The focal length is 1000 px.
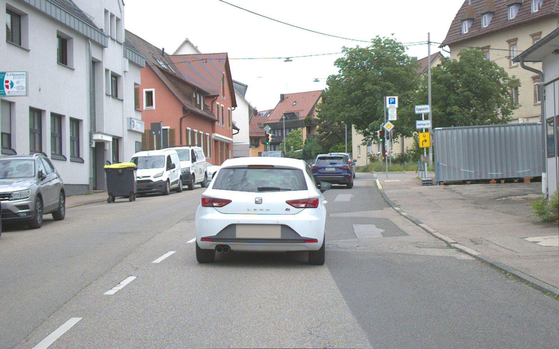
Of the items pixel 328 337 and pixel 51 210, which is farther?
pixel 51 210

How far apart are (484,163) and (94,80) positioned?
16.8m

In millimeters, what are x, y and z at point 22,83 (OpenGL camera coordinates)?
(-8289, 2841, -32468)

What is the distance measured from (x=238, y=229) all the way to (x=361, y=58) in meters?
68.5

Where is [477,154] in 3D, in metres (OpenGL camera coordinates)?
(7.64, 0.63, -38.07)

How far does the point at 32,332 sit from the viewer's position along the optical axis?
8.50m

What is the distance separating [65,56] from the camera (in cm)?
3879

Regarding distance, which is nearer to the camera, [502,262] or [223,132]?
[502,262]

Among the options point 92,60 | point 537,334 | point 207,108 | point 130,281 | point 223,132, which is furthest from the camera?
point 223,132

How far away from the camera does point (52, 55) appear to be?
1469 inches

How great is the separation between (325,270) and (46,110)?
26204mm

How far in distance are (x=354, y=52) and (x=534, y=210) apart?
57572mm

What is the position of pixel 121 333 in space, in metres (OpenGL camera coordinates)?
(-1.32, -1.36, -8.40)

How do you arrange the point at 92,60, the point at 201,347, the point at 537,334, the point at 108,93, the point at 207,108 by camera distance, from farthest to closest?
the point at 207,108, the point at 108,93, the point at 92,60, the point at 537,334, the point at 201,347

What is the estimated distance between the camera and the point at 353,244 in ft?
54.5

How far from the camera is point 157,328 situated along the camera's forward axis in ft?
28.3

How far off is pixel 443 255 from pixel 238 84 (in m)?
65.5

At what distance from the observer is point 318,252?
12543mm

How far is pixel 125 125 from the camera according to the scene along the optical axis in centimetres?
4755

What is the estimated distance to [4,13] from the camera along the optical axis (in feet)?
106

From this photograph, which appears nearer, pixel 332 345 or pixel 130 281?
pixel 332 345

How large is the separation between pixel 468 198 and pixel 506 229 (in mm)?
11406

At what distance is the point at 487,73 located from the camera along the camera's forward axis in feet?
228
